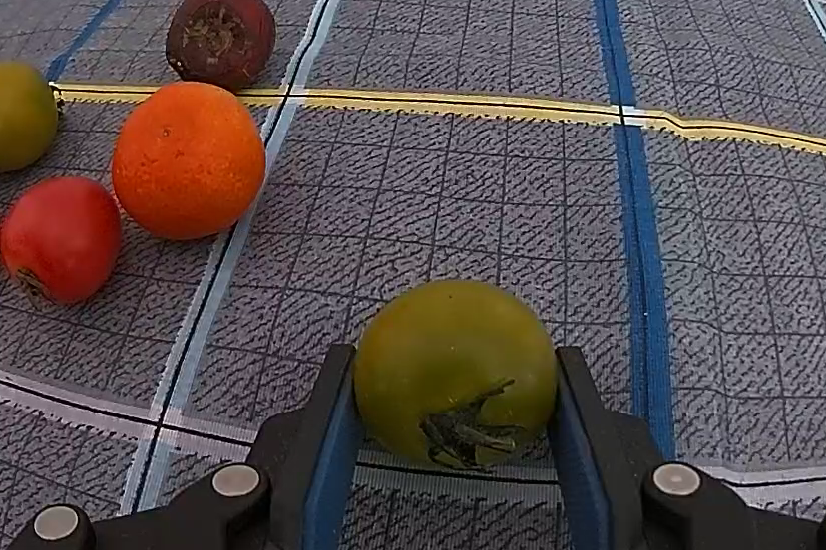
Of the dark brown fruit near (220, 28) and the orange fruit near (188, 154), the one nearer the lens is the orange fruit.
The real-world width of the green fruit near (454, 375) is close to 1.4 inches.
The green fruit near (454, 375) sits 3.9 inches from the camera.
